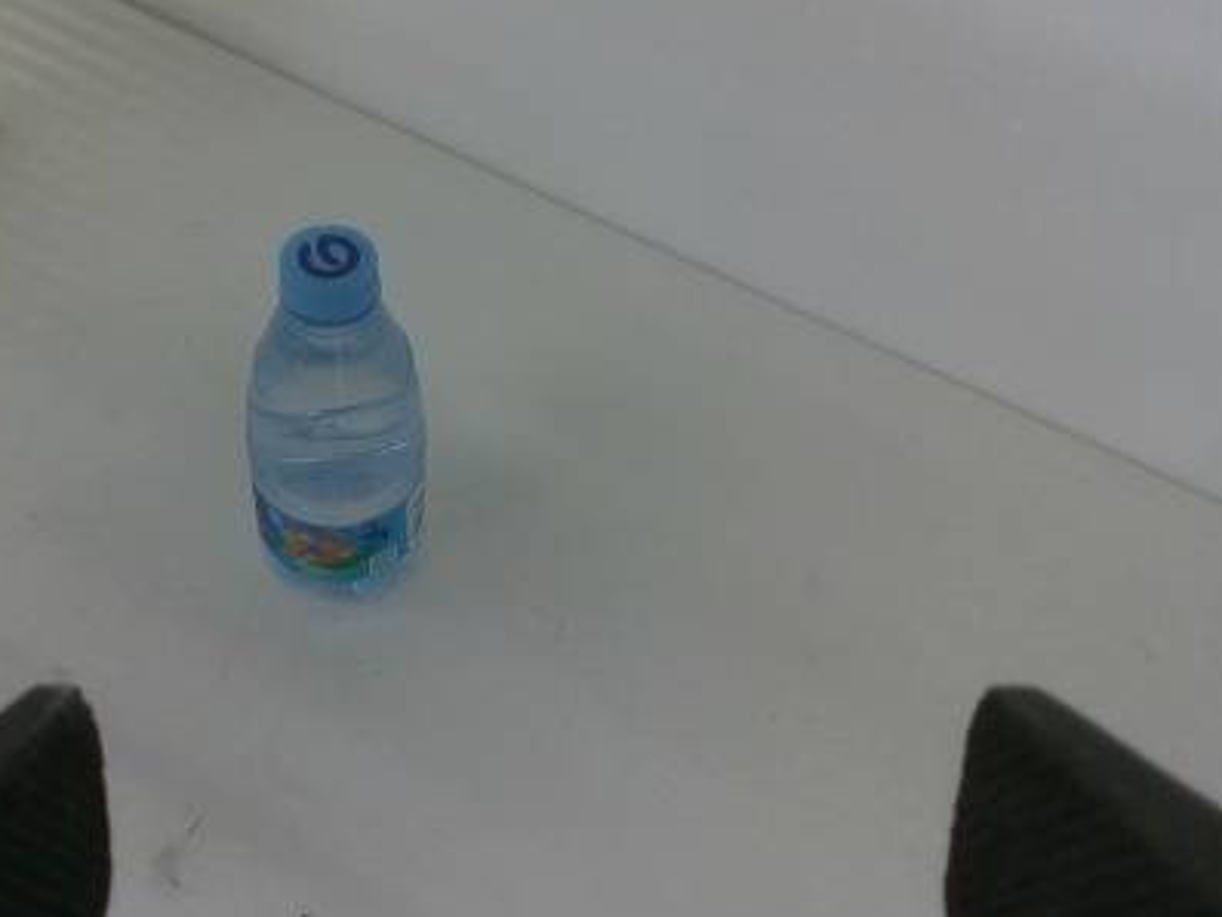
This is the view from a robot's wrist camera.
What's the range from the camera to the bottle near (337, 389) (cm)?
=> 46.0 centimeters
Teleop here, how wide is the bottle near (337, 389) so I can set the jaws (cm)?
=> 6.0 centimeters
